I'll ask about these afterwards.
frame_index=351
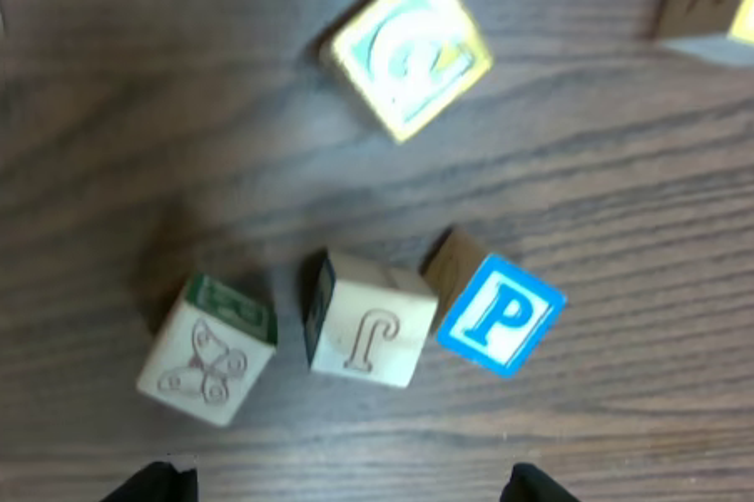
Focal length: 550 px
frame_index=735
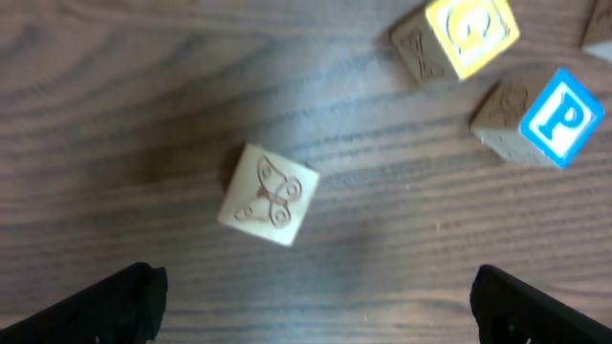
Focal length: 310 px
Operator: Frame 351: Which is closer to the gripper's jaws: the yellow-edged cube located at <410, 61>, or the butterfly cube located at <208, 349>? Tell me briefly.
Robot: The butterfly cube is closer.
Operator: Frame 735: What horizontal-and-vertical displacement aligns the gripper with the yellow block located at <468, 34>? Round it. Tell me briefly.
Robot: About 2 inches right and 3 inches up.
